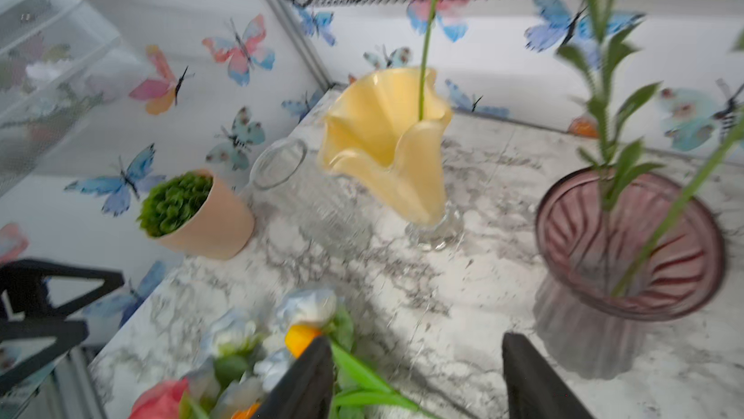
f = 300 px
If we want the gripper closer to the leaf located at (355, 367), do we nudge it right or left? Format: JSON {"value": "left"}
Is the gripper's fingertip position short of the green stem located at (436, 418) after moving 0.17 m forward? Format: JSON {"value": false}
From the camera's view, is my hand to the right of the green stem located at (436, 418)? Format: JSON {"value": false}
